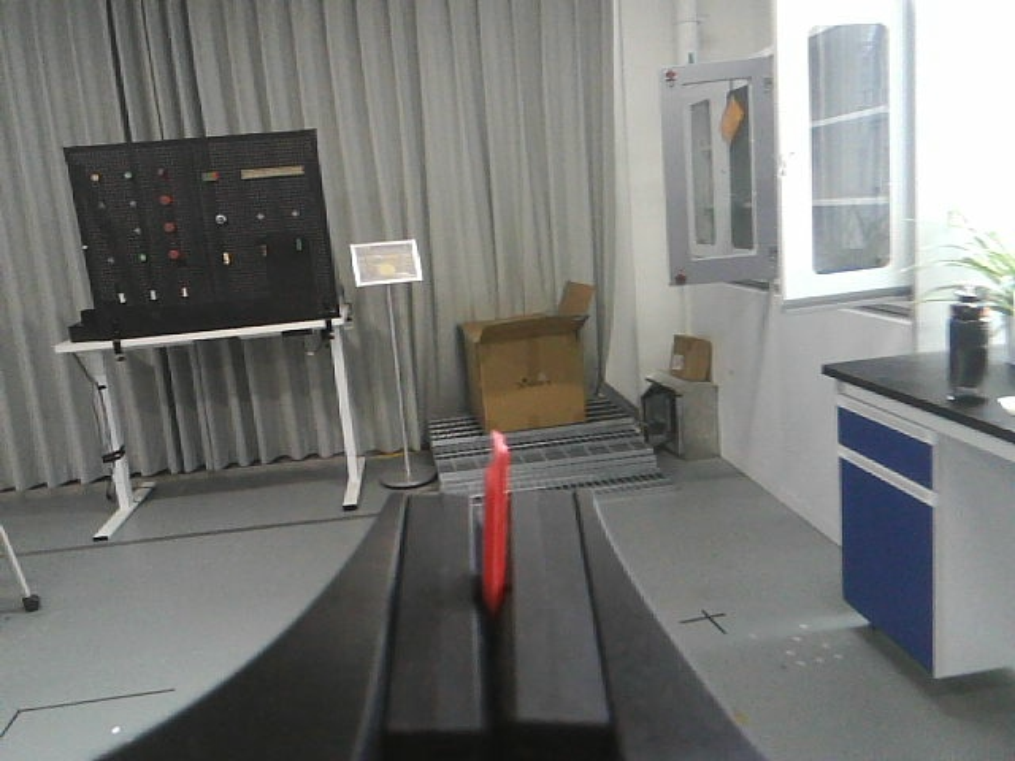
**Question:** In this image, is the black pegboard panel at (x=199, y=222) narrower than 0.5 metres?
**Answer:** no

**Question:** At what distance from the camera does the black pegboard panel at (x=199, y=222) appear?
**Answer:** 3.13 metres

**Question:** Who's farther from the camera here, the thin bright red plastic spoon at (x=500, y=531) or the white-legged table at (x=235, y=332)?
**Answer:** the white-legged table

